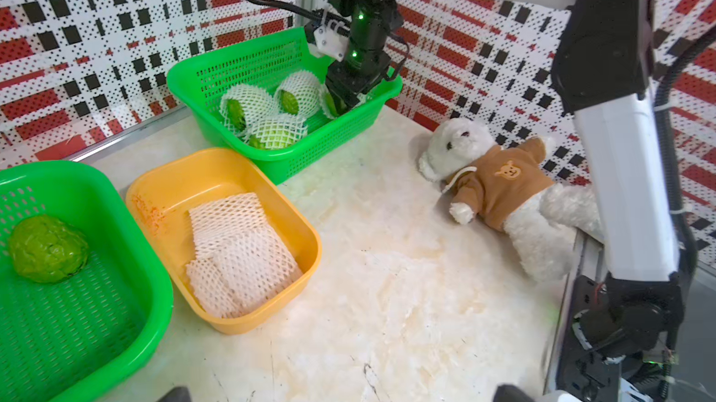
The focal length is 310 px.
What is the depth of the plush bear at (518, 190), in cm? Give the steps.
Actual span ≈ 26.2 cm
Endpoints: (436, 129), (565, 225)
Span in pixels = √((565 - 436)² + (225 - 129)²) = 161 px
Depth = focal length × actual span / span in pixels = 310 × 26.2 / 161 = 50.4 cm
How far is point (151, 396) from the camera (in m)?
0.322
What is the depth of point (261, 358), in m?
0.361
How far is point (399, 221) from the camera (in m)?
0.520
